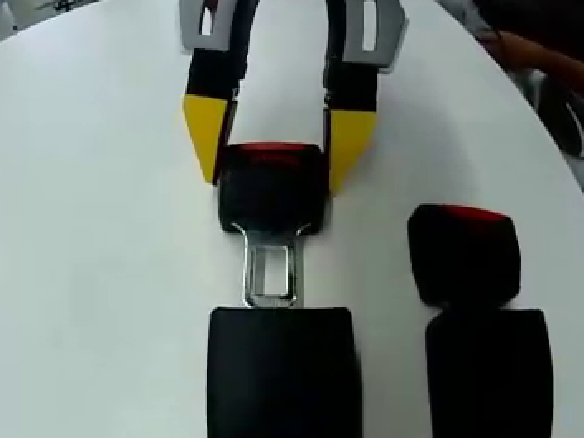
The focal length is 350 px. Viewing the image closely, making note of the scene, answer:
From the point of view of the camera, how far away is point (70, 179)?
7.75 inches

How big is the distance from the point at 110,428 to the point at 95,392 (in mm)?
18

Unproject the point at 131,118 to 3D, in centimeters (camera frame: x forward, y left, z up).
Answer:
(23.2, 11.4, 7.9)

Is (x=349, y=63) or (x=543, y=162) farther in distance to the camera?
(x=543, y=162)

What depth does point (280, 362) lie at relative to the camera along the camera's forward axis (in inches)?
4.09

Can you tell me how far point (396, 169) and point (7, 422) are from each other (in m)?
0.26

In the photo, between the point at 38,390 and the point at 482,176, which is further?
the point at 482,176

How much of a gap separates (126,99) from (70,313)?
6.99 inches

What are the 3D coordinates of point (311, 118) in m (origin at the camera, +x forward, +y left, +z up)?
(0.228, -0.013, 0.068)

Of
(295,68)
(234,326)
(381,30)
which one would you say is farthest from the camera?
(295,68)

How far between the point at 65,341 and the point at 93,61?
30.3 centimetres

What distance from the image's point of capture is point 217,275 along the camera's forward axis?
0.518 feet

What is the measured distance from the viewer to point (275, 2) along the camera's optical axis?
38.1 cm

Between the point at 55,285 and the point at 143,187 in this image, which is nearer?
the point at 55,285

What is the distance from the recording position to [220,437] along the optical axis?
0.09 m

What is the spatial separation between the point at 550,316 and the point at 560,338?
0.01 m

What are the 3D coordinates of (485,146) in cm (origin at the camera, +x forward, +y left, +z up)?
(22.7, -14.0, 6.0)

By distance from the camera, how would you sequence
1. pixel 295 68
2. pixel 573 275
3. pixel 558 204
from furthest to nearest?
pixel 295 68, pixel 558 204, pixel 573 275

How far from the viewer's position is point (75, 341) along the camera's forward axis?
13.5cm

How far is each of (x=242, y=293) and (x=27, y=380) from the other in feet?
0.39

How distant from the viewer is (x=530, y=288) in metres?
0.16

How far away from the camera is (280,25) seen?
0.33 metres

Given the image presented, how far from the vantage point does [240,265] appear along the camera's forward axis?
0.16 metres
